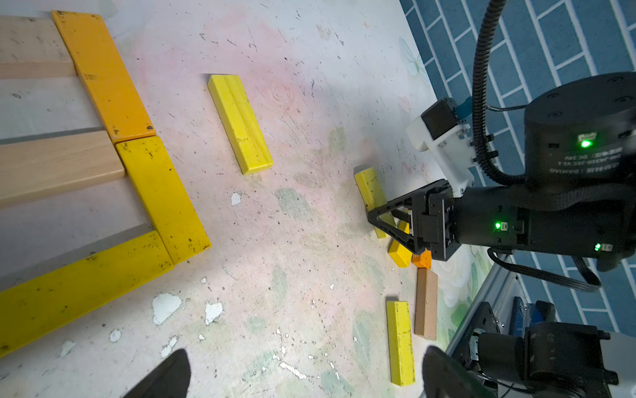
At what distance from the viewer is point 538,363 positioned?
311mm

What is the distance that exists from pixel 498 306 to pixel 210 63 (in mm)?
636

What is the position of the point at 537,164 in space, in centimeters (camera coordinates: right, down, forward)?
(15.0, -2.1, 17.3)

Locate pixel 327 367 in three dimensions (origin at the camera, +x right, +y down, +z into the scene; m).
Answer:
(0.010, 0.160, 0.232)

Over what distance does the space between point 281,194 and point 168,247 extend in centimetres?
11.5

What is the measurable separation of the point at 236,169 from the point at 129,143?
0.083 metres

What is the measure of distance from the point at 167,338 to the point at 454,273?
44.3 cm

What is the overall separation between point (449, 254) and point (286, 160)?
0.192 meters

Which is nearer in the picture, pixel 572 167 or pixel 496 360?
pixel 572 167

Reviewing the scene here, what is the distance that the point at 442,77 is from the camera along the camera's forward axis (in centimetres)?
61.2

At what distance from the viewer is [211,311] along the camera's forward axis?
18.2 centimetres

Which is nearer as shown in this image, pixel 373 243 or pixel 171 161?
pixel 171 161

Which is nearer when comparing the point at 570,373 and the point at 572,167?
the point at 572,167

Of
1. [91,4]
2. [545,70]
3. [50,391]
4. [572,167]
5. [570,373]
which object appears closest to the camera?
[50,391]

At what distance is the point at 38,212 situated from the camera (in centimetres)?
13.9

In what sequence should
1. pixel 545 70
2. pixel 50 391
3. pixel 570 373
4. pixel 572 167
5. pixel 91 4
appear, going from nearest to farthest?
pixel 50 391
pixel 572 167
pixel 91 4
pixel 570 373
pixel 545 70

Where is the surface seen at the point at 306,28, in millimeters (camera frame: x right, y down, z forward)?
(-17, -219, 344)

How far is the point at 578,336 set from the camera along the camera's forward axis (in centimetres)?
30.3

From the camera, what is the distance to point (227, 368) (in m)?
0.178

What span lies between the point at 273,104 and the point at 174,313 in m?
0.215

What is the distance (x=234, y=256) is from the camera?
20.4cm

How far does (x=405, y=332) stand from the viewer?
29.4 cm

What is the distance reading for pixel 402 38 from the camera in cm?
53.4
